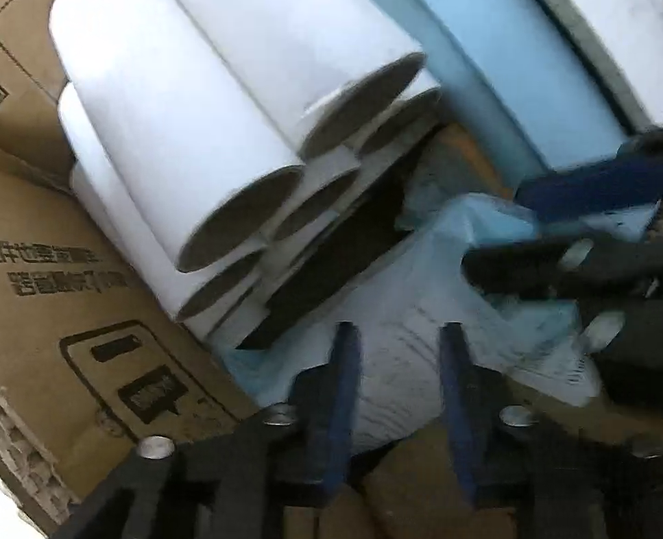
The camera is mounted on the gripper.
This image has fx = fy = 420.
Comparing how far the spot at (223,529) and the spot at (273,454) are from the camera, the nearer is the spot at (223,529).
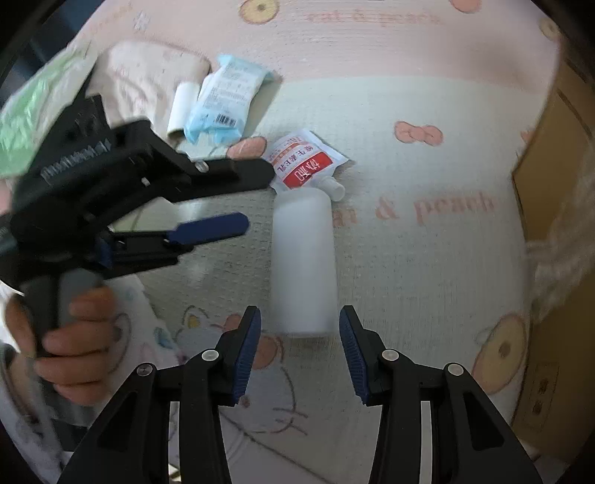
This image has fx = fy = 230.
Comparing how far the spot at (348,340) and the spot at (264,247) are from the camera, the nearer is the spot at (348,340).
